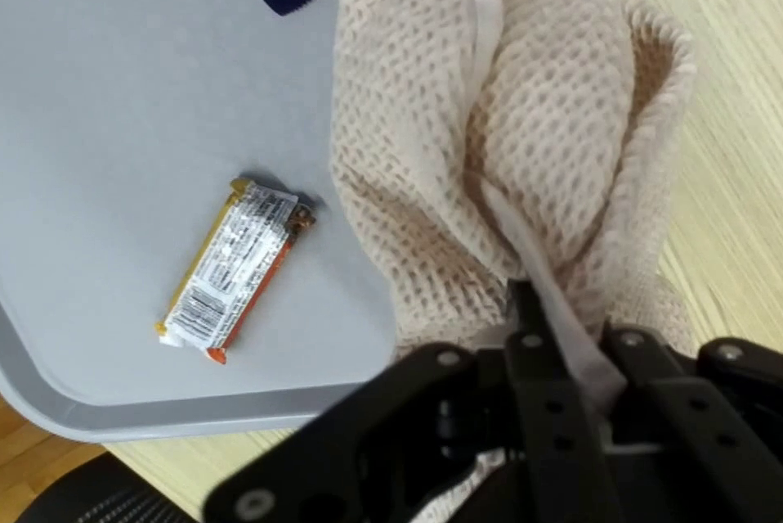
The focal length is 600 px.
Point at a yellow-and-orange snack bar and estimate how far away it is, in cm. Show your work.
Location: (231, 270)
Opposite edges: (199, 253), (265, 288)
Apparent span = sqrt((265 - 199)^2 + (288 - 253)^2) = 75 px
Actual span ≈ 4.1 cm
Depth = focal length * actual span / apparent span = 600 * 4.1 / 75 = 32.8 cm
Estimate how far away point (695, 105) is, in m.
0.30
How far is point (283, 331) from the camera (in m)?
0.38
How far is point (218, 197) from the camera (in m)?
0.34
